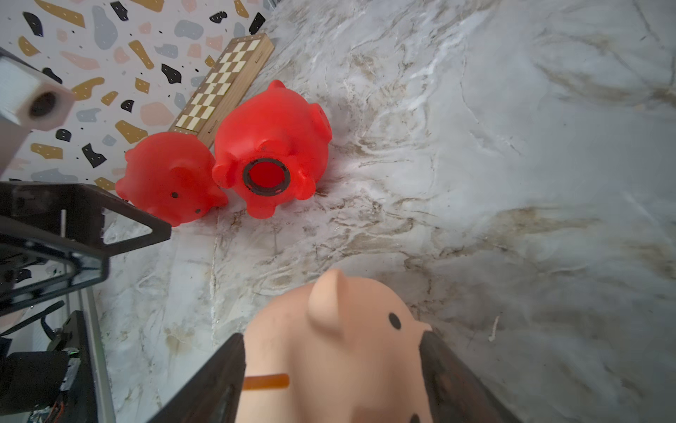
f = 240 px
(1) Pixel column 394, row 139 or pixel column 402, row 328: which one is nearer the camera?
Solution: pixel column 402, row 328
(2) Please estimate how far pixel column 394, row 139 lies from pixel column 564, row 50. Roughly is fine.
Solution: 0.16m
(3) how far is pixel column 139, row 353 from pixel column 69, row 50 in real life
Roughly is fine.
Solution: 0.52m
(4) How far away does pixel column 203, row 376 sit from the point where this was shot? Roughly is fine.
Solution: 0.07m
